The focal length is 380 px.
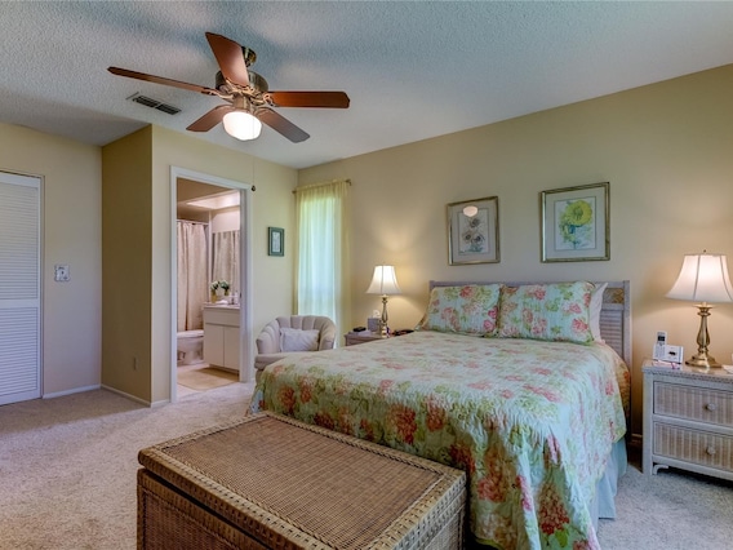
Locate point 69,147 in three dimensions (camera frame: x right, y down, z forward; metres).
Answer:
(-3.08, -1.32, 4.11)

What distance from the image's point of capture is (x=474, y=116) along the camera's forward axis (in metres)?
3.31

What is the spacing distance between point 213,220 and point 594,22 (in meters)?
5.99

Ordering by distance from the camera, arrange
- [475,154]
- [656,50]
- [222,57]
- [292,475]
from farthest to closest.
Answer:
[475,154]
[656,50]
[222,57]
[292,475]

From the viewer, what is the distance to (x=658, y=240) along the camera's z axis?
2654 mm

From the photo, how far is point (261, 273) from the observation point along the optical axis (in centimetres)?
456

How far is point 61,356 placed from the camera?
4.08 meters

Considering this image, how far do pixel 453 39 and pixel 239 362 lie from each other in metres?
4.01

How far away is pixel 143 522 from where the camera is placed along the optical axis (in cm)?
150

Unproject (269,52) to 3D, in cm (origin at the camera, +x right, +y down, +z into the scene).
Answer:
(-60, -138, 240)

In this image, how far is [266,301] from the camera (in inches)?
181

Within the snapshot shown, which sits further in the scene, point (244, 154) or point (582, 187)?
point (244, 154)

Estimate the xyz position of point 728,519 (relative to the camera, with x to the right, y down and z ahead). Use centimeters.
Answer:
(179, 121, 182)

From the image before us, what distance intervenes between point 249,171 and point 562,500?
4226mm

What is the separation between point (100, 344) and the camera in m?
4.33

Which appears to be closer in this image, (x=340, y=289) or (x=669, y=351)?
(x=669, y=351)

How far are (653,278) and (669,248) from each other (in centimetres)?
23

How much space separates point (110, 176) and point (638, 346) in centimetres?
519

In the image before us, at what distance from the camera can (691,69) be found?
250 centimetres

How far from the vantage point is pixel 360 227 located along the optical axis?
4374mm

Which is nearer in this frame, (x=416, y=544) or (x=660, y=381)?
(x=416, y=544)

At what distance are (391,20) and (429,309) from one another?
214 cm

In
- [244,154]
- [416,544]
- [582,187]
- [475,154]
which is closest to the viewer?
[416,544]
